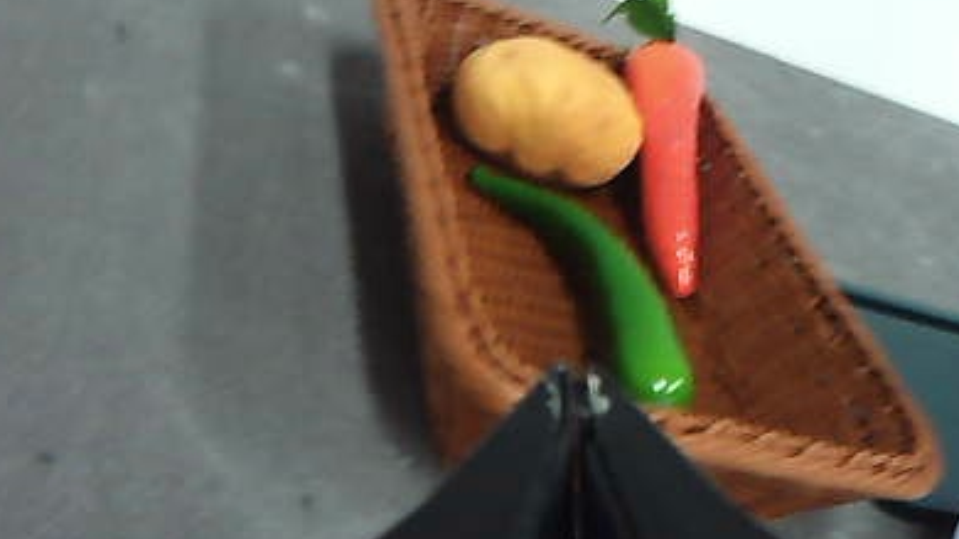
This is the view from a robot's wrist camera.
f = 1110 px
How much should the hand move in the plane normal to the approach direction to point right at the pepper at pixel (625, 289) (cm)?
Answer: Right by 1.9 cm and down by 12.1 cm
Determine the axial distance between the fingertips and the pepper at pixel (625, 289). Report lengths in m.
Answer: About 0.277 m
